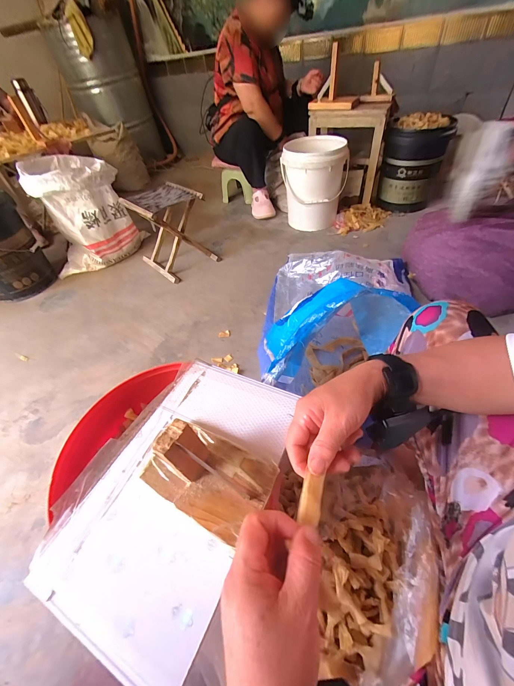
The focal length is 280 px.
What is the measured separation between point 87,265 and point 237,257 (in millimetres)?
727

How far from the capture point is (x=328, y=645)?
0.402 metres

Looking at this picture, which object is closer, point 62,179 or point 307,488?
point 307,488

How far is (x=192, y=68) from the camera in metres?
1.984

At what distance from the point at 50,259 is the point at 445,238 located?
6.516 ft

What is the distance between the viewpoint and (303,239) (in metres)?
1.417

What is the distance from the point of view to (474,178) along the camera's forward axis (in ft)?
2.662

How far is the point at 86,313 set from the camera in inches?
45.33

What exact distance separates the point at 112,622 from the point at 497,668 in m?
0.326

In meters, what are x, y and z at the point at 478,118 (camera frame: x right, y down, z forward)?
(1.348, -1.364, 1.731)

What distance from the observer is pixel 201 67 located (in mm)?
1978

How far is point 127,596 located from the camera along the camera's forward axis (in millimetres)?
271

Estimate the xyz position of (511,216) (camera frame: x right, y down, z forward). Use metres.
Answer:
(0.862, -0.428, 0.963)

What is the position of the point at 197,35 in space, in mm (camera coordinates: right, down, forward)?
(-387, -2009, 1861)

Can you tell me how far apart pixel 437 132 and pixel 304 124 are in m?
0.729

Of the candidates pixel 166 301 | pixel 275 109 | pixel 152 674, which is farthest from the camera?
pixel 275 109

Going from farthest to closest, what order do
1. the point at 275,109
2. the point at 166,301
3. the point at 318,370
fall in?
the point at 275,109 > the point at 166,301 > the point at 318,370

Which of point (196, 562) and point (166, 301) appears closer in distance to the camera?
point (196, 562)

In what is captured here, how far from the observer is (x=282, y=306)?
41.60 inches

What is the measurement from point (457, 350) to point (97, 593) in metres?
0.442

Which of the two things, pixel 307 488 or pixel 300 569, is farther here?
pixel 307 488

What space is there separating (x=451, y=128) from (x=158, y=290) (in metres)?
1.463

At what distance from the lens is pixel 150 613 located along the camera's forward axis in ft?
0.855
